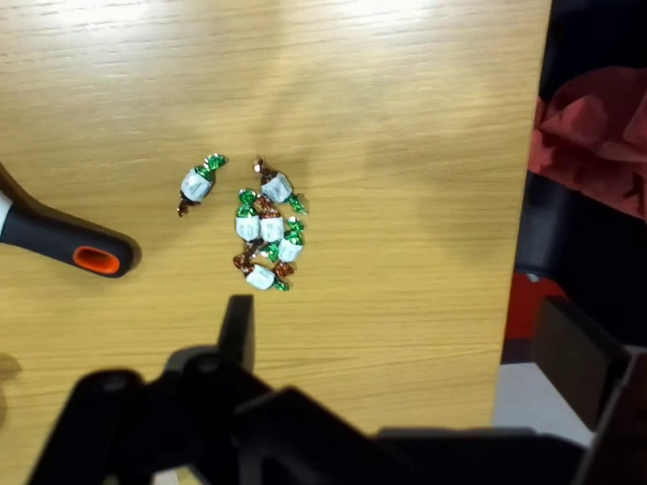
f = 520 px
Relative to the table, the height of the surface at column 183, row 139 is 0 in.
